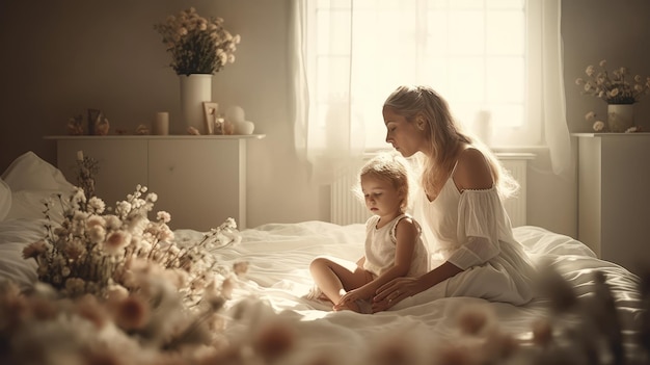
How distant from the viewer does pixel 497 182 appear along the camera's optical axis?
2531 mm

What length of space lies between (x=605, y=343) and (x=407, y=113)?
1933 mm

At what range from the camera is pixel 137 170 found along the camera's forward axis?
166 inches

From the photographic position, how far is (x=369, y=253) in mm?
2490

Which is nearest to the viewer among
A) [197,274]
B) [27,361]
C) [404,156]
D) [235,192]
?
[27,361]

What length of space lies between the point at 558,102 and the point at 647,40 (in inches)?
28.2

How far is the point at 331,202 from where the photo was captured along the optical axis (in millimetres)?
4590

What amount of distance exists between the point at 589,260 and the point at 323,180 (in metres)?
2.19

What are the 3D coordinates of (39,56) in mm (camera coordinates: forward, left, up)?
(4672, 1804, 795)

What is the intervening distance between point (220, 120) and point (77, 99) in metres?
1.06

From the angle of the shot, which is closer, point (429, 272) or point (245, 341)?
point (245, 341)

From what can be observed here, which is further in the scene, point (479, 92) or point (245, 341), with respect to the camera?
point (479, 92)

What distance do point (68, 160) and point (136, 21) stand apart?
1004 mm

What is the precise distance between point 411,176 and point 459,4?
7.42ft

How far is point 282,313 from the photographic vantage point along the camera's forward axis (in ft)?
5.97

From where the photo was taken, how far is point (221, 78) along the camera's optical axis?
461cm

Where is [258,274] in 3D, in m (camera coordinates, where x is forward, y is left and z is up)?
(2.53, 0.23, -0.31)

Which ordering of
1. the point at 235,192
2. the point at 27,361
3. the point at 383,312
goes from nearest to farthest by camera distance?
the point at 27,361, the point at 383,312, the point at 235,192

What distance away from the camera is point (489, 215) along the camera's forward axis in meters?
2.33

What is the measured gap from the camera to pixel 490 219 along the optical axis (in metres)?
2.33

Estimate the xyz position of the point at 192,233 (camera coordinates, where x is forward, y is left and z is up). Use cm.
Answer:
(318, 57, -22)

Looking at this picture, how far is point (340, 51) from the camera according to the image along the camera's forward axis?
4418mm

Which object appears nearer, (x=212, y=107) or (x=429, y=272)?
(x=429, y=272)
